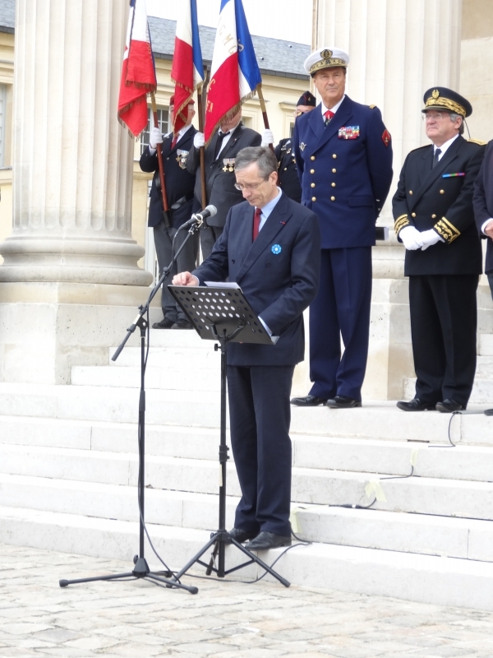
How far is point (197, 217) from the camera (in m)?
12.49
